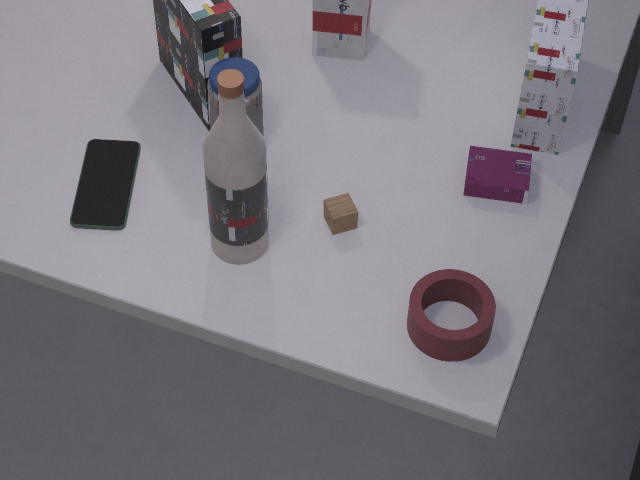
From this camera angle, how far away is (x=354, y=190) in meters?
1.76

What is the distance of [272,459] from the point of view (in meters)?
2.25

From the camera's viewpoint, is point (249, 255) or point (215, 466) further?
point (215, 466)

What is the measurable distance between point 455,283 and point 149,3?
0.70 m

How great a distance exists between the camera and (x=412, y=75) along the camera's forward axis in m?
1.90

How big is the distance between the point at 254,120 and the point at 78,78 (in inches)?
12.68

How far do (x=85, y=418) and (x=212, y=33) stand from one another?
34.72 inches

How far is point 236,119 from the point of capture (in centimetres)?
150.1

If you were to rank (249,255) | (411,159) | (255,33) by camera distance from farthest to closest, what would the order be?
1. (255,33)
2. (411,159)
3. (249,255)

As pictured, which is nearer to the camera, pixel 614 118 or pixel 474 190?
pixel 474 190

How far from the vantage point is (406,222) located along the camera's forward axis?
5.676 feet

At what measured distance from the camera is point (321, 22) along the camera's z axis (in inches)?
73.42

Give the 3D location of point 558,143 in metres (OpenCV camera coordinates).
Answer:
(0.327, -0.132, 1.787)

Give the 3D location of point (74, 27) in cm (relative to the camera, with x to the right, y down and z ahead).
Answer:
(-36.7, -31.7, 194.9)

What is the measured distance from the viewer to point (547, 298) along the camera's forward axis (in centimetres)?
246.2

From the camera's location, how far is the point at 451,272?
162.1 centimetres

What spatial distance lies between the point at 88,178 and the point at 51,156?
74mm
